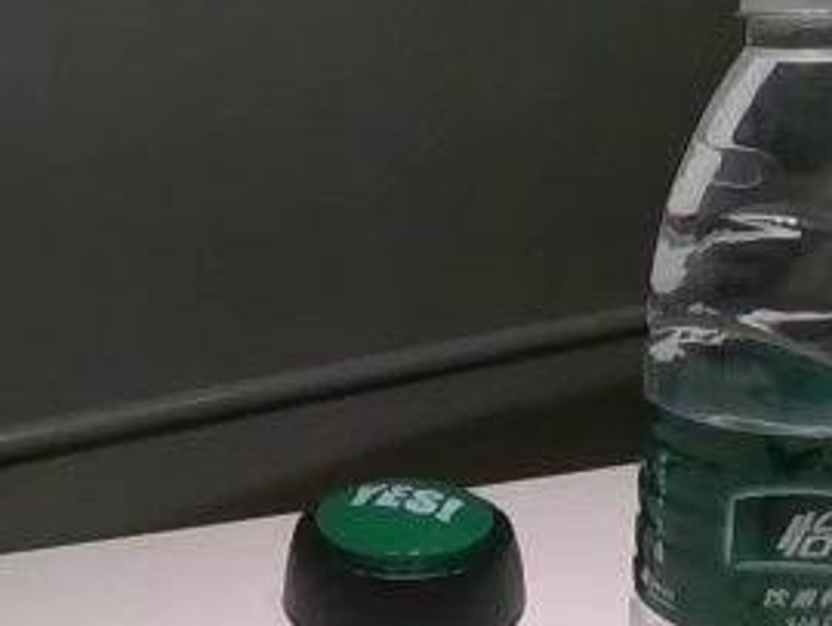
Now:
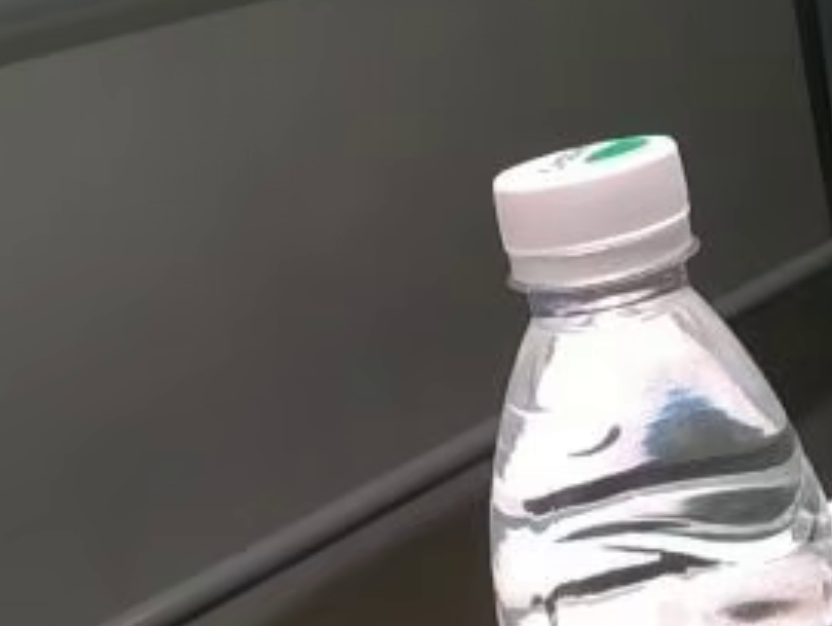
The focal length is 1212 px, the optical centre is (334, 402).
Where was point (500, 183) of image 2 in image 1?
out of view
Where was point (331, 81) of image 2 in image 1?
out of view
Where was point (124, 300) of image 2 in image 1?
[312, 109]
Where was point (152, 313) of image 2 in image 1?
[333, 128]
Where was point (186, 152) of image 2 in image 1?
out of view
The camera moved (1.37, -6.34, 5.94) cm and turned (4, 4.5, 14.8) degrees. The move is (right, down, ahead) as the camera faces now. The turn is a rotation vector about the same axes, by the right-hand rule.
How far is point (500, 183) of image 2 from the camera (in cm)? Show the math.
Same point in image 1: out of view, so can't triangulate
Estimated depth ~ 21.8 cm
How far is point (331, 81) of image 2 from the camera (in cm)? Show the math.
Same point in image 1: out of view, so can't triangulate
Estimated depth ~ 91.4 cm
